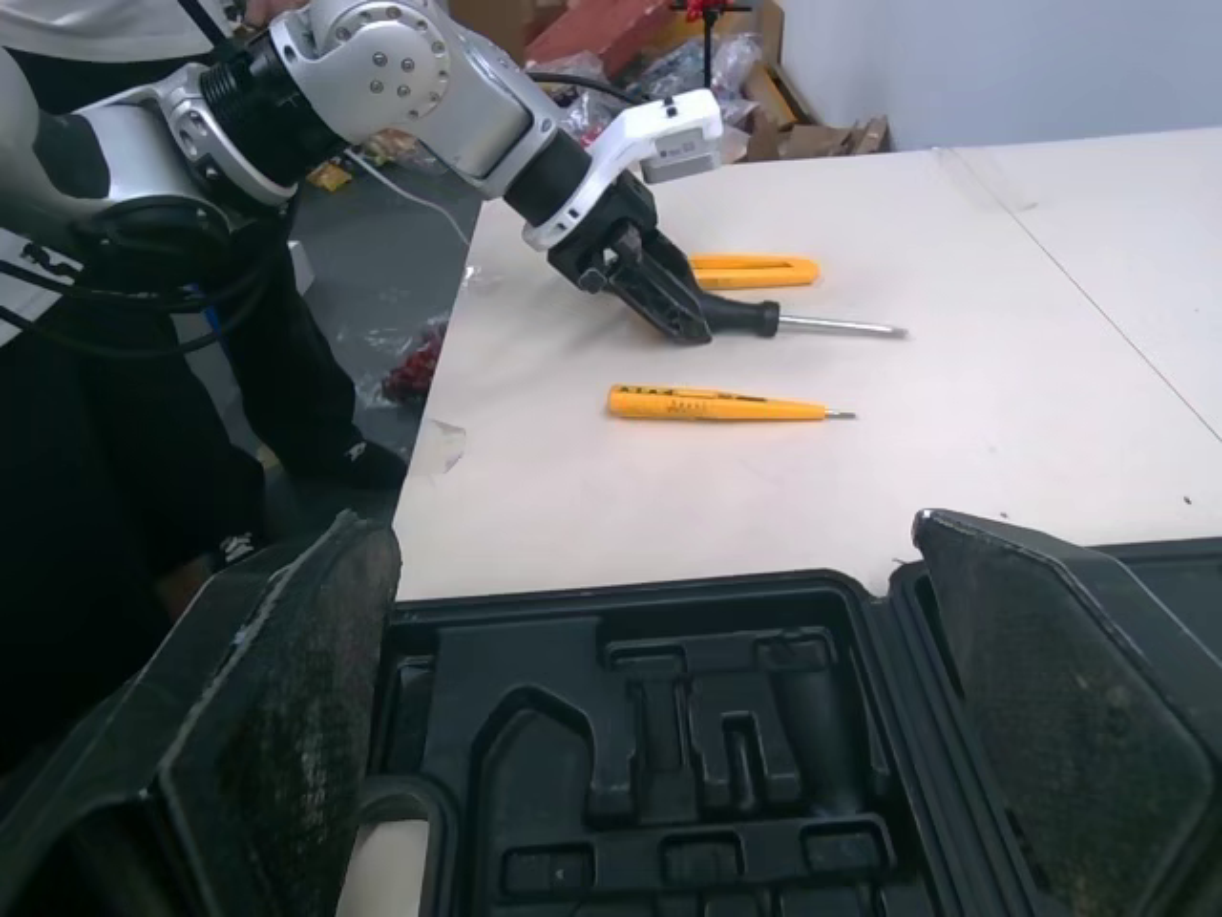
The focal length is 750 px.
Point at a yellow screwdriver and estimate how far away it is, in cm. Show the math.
Position in the image: (646, 402)
Edges: (608, 400), (853, 414)
Apparent size = √((853 − 608)² + (414 − 400)²) = 245 px
True size ≈ 12.3 cm
Distance from the camera = focal length × true size / apparent size = 750 × 12.3 / 245 = 37.7 cm
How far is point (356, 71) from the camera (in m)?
0.315
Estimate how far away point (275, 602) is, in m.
0.068
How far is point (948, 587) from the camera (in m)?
0.093
